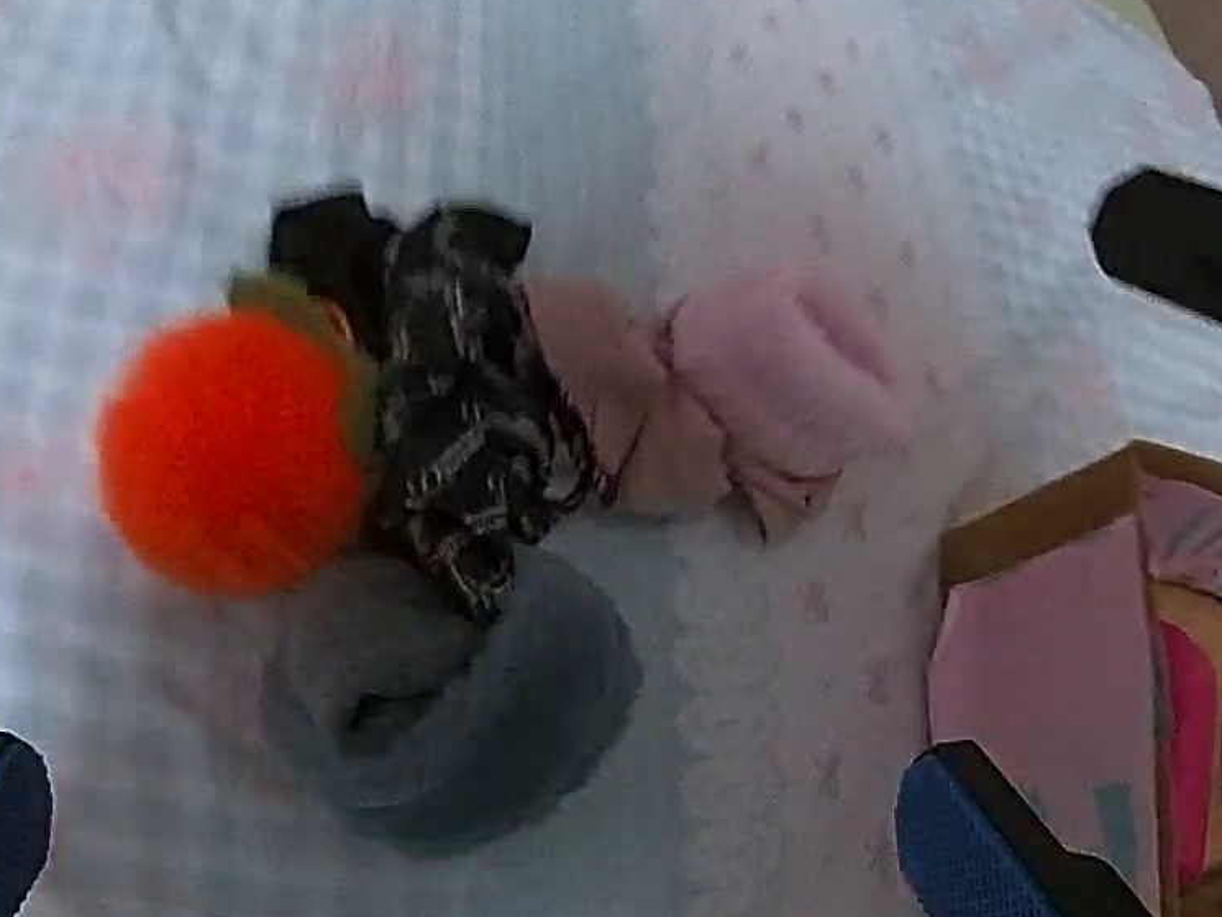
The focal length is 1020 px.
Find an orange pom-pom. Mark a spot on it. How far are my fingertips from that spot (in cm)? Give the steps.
Where the fingertips would meet: at (478, 734), depth ≈ 13.1 cm
Orange pom-pom: at (235, 486), depth ≈ 23.2 cm
Ahead = object depth - fingertip depth = 23.2 - 13.1 = 10.1 cm
Right of the fingertips ≈ -5.7 cm
Down from the fingertips ≈ -3.1 cm
Straight-line distance = √(ahead² + right² + down²) = √(10.1² + (-5.7)² + (-3.1)²) = 12.0 cm
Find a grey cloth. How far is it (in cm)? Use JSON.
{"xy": [437, 730], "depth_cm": 20.1}
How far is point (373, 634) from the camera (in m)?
0.21
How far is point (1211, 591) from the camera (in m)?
0.37
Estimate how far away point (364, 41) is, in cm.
34.5
